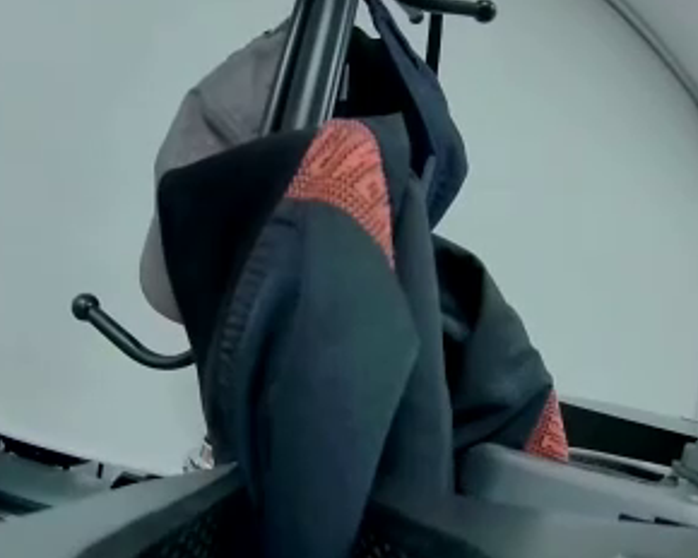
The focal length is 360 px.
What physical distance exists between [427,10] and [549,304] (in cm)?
74.7

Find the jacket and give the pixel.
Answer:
(314, 376)

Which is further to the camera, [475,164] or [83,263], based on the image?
[475,164]

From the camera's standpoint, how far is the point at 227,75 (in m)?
0.257

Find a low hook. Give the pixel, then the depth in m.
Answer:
[119, 333], 0.217 m

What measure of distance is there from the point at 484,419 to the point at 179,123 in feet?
0.911

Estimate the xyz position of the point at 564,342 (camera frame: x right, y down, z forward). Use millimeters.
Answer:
(530, 151, 849)

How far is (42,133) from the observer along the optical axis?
453mm

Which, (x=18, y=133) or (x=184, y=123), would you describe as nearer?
(x=184, y=123)

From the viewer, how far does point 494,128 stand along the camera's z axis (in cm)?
80.4

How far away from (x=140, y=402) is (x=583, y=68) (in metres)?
1.467

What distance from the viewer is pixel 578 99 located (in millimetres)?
954

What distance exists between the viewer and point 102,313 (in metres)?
0.220

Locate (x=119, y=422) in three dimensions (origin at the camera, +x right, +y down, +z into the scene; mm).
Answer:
(-364, 237, 486)

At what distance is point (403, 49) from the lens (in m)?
0.241

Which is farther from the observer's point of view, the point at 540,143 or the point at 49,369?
the point at 540,143

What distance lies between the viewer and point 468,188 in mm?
760

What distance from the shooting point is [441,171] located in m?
0.229

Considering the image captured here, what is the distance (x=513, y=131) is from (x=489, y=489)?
888 millimetres
